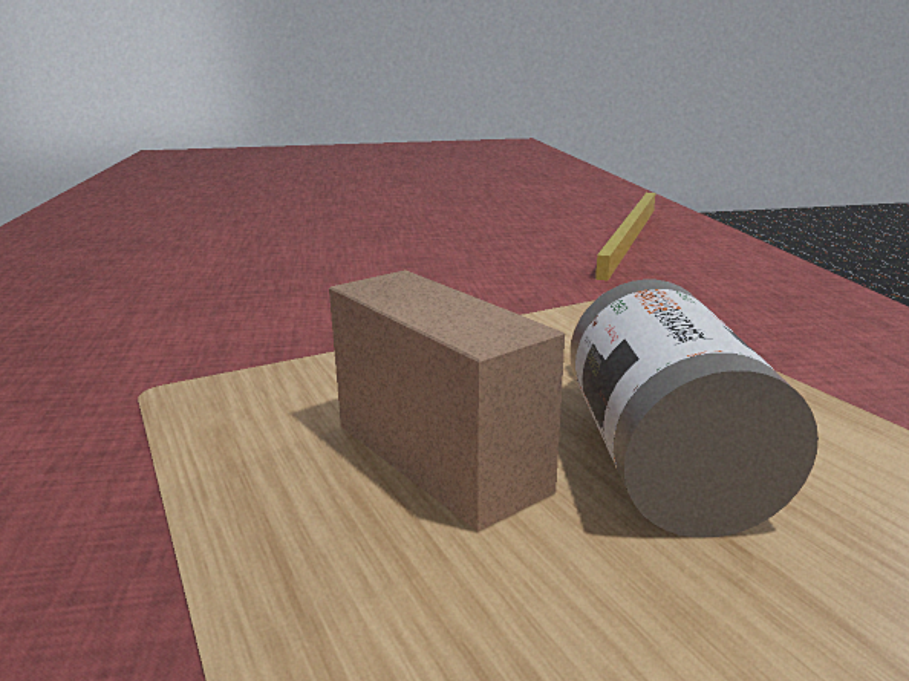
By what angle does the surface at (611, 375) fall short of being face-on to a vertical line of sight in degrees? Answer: 64 degrees
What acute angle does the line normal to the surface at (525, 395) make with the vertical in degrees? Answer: 90 degrees
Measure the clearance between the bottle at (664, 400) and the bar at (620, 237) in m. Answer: 0.17 metres
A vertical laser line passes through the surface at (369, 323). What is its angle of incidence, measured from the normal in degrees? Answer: 90 degrees
